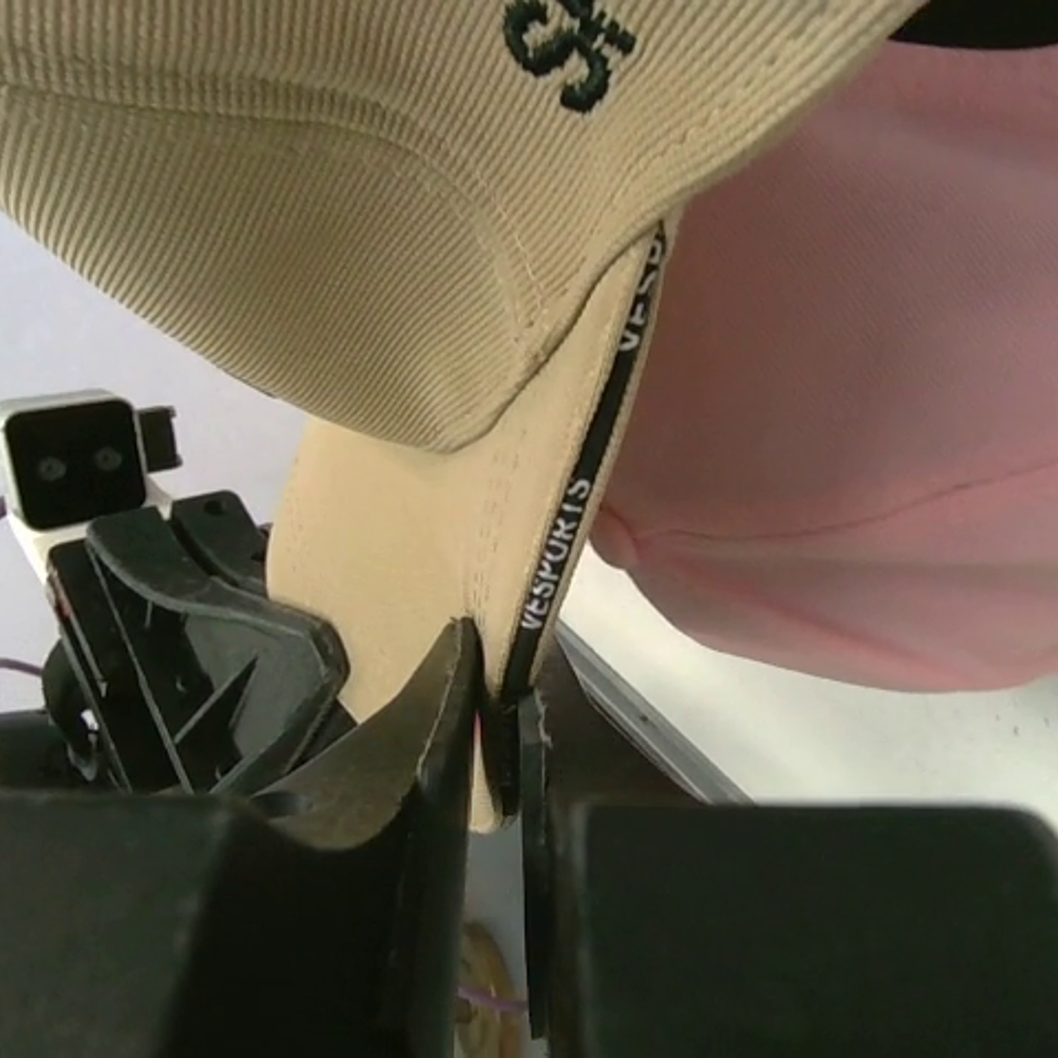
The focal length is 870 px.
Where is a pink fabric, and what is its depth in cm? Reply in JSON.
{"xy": [935, 450], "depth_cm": 14.4}
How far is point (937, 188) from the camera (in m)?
0.138
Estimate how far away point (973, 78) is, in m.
0.139
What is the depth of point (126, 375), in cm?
74.2
